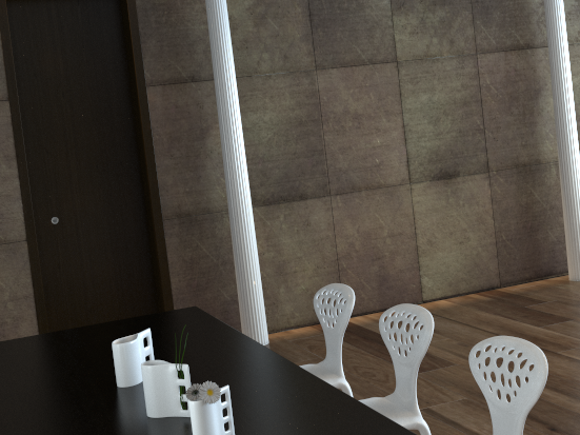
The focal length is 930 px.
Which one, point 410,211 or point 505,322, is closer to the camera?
point 505,322

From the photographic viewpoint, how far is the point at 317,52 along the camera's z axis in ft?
24.0

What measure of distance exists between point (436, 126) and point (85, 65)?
2.89m

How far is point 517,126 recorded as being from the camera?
8019 mm

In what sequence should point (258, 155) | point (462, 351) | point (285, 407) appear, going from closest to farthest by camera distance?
point (285, 407)
point (462, 351)
point (258, 155)

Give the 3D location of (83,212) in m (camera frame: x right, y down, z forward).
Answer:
(-1.55, -0.04, 6.99)

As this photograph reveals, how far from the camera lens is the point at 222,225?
7.14 meters

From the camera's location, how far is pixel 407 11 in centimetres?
759

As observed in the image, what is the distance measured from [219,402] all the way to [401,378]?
1385 millimetres

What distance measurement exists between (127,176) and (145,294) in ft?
3.01

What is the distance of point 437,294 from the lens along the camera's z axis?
25.7ft

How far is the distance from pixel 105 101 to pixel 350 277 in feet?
7.79

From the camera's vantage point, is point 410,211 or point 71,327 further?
point 410,211

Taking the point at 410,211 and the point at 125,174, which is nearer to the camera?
the point at 125,174

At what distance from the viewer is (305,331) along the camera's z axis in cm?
729

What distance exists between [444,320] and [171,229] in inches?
85.6

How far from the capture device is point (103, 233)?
7.05 meters

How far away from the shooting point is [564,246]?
826 centimetres

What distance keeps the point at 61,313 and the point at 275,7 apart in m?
2.84

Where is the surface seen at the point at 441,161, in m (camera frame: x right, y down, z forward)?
(1.26, -0.47, 7.78)

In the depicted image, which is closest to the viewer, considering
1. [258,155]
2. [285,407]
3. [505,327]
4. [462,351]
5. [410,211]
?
[285,407]

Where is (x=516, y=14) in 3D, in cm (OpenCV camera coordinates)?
(194, -174, 795)

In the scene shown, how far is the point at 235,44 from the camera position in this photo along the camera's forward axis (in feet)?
23.2
